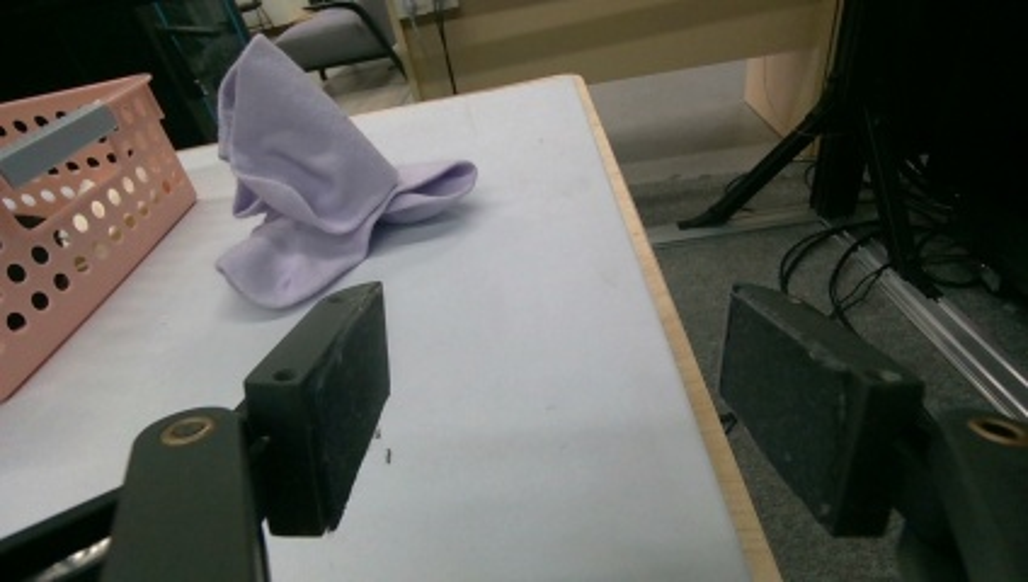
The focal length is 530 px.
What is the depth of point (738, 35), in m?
1.480
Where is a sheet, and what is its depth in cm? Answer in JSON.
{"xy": [510, 352], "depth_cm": 18.7}
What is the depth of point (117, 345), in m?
0.241
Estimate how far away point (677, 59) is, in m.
1.519
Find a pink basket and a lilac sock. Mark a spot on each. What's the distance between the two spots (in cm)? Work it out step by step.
Pink basket: at (76, 204), depth ≈ 26.3 cm
Lilac sock: at (316, 197), depth ≈ 25.5 cm
Offset across the image ≈ 12.5 cm
Depth offset = 26.3 - 25.5 = 0.8 cm
Straight-line distance = √(offset across the image² + depth offset²) = √(12.5² + 0.8²) = 12.5 cm
